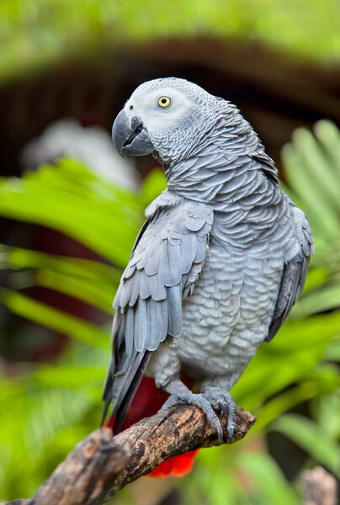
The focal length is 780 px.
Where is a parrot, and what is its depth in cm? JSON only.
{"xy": [201, 254], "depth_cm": 53.8}
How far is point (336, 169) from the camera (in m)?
0.734
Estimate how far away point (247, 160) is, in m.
0.540
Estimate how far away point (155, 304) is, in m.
0.554
